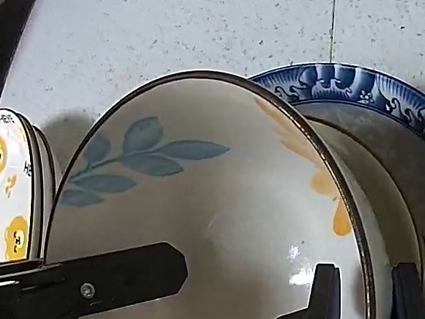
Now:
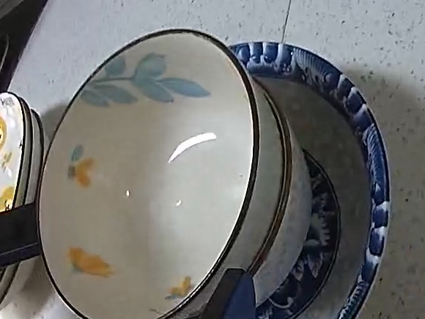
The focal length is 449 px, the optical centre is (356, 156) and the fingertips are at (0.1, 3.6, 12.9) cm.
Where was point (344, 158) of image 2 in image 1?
out of view
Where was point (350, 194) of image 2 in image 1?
out of view
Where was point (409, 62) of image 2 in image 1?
out of view
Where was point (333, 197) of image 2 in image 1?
[419, 240]
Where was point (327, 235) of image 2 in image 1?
[416, 287]
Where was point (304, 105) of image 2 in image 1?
[381, 136]
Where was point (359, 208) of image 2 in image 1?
out of view
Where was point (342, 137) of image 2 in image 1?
out of view
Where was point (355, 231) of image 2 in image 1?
out of view
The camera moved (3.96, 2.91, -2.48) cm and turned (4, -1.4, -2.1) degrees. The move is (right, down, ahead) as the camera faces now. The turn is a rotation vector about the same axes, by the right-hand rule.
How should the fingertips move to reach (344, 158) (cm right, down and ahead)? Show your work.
Same point in image 1: out of view, so can't triangulate
Depth ≈ 20.2 cm
Right of the camera = (x − centre x) × depth ÷ focal length = (344 − 356) × 20.2 ÷ 449 = -0.5 cm
Down from the camera = (y − centre y) × depth ÷ focal length = (158 − 156) × 20.2 ÷ 449 = 0.1 cm
From the fingertips = (right, down, depth) − fingertips = (-0.5, 0.1, 20.2) − (0.1, 3.6, 12.9) = (-0.6, -3.5, 7.3) cm
If I closed now, would that point be between the fingertips? no
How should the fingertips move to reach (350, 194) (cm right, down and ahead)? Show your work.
Same point in image 1: out of view, so can't triangulate
Depth ≈ 20.0 cm
Right of the camera = (x − centre x) × depth ÷ focal length = (350 − 356) × 20.0 ÷ 449 = -0.3 cm
Down from the camera = (y − centre y) × depth ÷ focal length = (194 − 156) × 20.0 ÷ 449 = 1.7 cm
From the fingertips = (right, down, depth) − fingertips = (-0.3, 1.7, 20.0) − (0.1, 3.6, 12.9) = (-0.4, -1.9, 7.1) cm
If I closed now, would that point be between the fingertips? no
